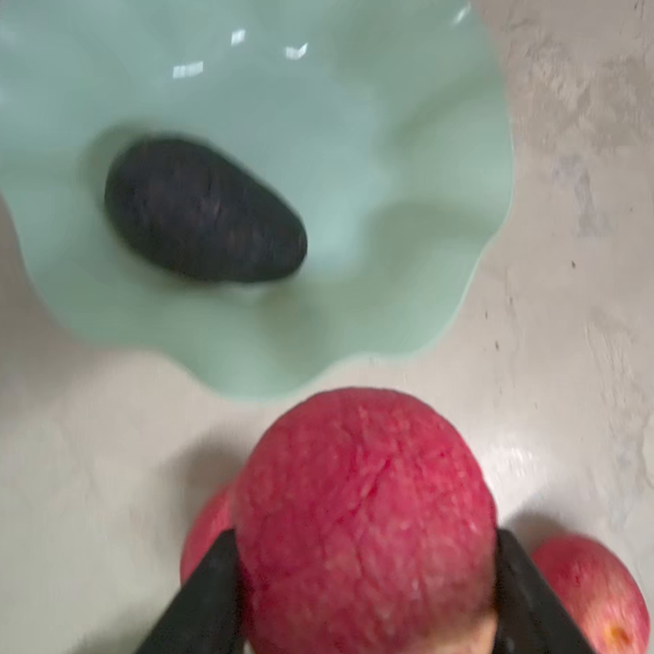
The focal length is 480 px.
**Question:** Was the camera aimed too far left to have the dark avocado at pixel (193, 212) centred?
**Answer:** no

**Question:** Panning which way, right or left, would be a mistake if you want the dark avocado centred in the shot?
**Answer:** right

